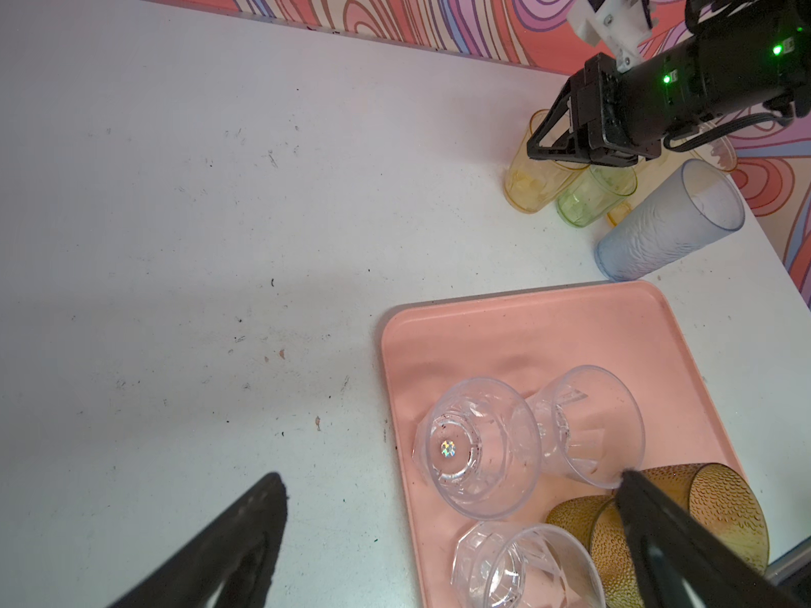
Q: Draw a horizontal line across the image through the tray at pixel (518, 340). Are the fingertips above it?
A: no
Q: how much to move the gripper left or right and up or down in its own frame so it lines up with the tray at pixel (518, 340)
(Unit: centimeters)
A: right 7cm; down 11cm
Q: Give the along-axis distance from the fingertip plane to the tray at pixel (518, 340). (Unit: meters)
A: 0.25m
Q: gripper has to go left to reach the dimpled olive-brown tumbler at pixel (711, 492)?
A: no
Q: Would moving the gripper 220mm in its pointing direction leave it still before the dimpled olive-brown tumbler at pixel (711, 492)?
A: no
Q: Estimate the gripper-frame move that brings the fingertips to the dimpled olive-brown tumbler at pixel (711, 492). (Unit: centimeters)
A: right 20cm; down 15cm; forward 11cm
